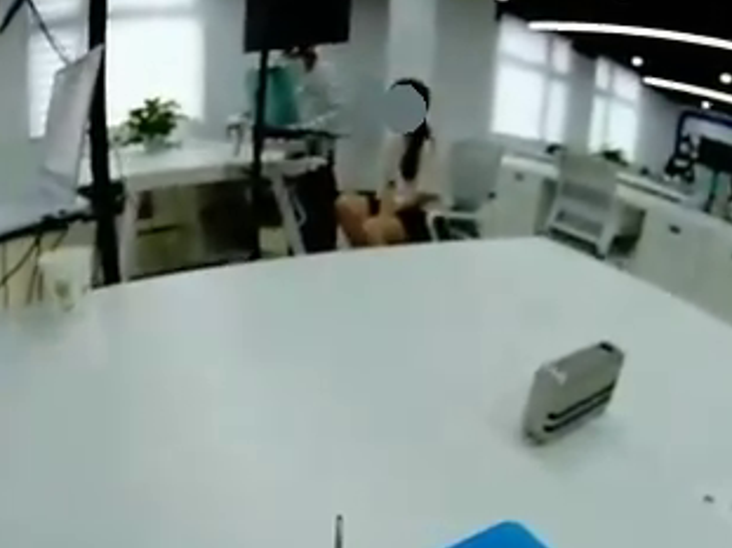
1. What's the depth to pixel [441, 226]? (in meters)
Roughly 2.248 meters.
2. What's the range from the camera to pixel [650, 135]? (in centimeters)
Roughly 606.2 centimeters.
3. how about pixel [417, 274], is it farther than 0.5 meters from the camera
Yes.
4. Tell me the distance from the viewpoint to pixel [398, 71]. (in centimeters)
Roughly 421.7 centimeters.
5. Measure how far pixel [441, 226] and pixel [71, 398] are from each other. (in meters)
Roughly 1.978 meters.
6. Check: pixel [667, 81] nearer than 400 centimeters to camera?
No.
